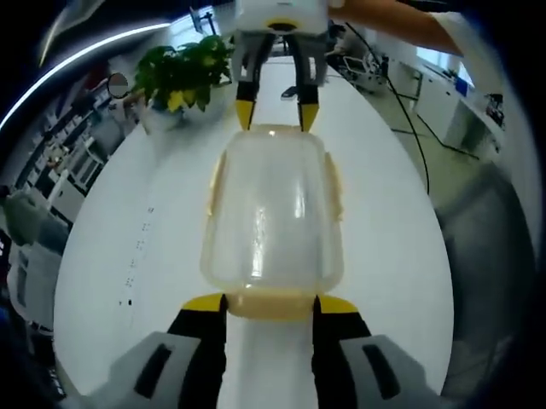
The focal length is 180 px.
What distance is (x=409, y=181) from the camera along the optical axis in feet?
0.940

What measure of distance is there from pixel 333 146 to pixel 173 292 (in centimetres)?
42.9

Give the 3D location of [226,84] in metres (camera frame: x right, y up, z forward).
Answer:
(-0.133, 0.382, 0.432)

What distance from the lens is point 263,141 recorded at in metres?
0.191

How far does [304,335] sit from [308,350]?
0.024 m

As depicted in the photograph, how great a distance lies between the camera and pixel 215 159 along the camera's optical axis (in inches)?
15.90

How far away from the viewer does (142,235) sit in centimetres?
31.7

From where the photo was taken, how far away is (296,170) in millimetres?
176

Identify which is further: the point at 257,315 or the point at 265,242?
the point at 265,242

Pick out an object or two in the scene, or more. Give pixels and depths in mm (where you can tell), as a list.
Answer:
- container [273, 213]: 155 mm
- black cable [409, 119]
- yellow latch [271, 303]: 117 mm
- worktop [111, 256]
- potted plant [181, 72]: 319 mm

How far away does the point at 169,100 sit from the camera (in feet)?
1.135

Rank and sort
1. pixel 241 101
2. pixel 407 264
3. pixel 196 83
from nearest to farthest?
1. pixel 241 101
2. pixel 407 264
3. pixel 196 83

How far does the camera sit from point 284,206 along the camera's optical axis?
0.157 m

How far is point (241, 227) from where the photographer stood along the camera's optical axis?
5.95 inches

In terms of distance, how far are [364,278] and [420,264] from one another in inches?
4.18

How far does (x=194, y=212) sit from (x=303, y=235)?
251 millimetres

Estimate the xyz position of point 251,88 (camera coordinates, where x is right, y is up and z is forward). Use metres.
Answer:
(-0.021, 0.130, 0.157)

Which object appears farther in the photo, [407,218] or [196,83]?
[196,83]
